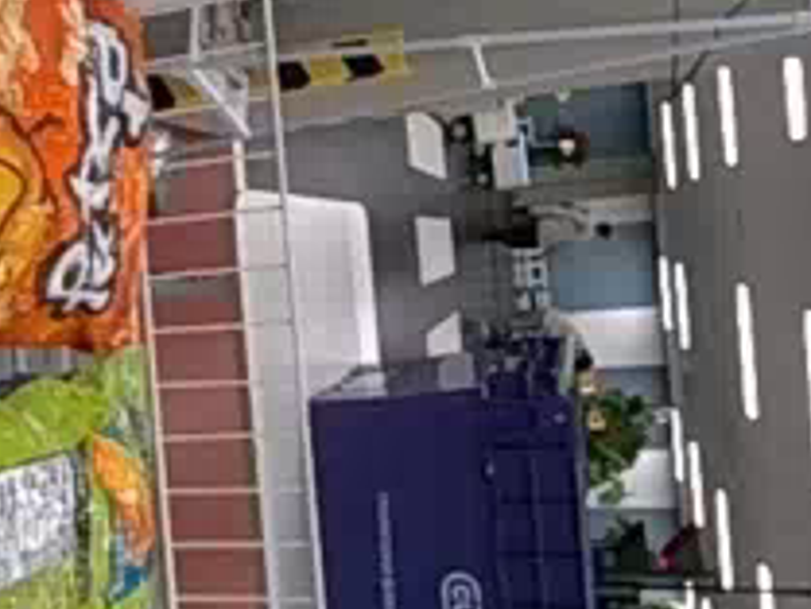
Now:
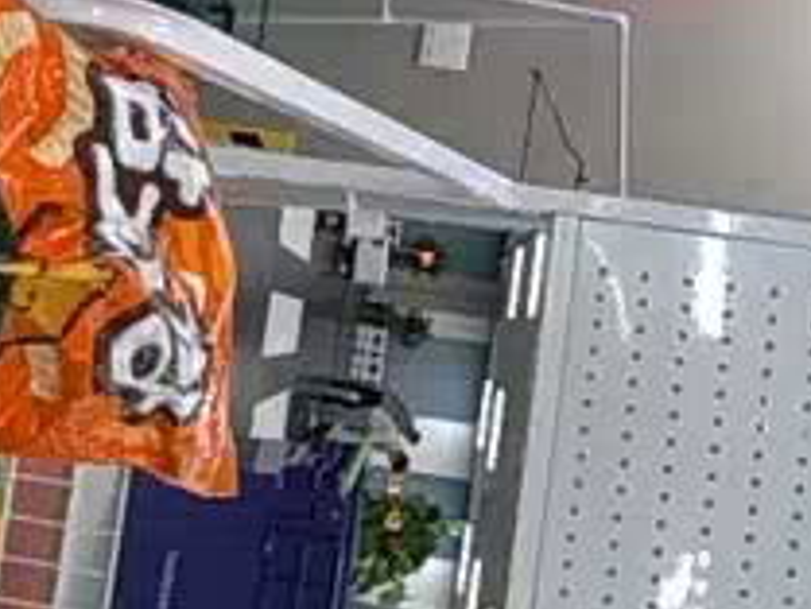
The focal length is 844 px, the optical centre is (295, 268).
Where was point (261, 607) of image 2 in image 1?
[497, 536]
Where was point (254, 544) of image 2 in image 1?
[473, 468]
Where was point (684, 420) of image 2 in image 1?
out of view
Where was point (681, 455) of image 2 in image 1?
out of view
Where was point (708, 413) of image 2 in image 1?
out of view
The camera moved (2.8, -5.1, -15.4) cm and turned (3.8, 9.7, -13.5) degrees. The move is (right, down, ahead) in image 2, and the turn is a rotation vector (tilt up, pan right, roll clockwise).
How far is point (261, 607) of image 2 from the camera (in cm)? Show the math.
In image 1: (497, 536)
Lens distortion: small
Without the rotation = (497, 536) rotated by (-3.8, -9.7, 13.5) degrees = (280, 616)
Shift in x = 280 - 261 = 19 px
Pixels from centre = 280 - 295 = -15 px
Depth = (focal length * move right - pixels from centre * move ahead) / shift = (844 * 2.8 - (-15) * (-15.4)) / 19 = (2363.2 - 231) / 19 = 2132.2 / 19 = 112.2 cm
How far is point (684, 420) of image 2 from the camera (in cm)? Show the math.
In image 1: out of view, so can't triangulate
Estimated depth ~ 49.7 cm
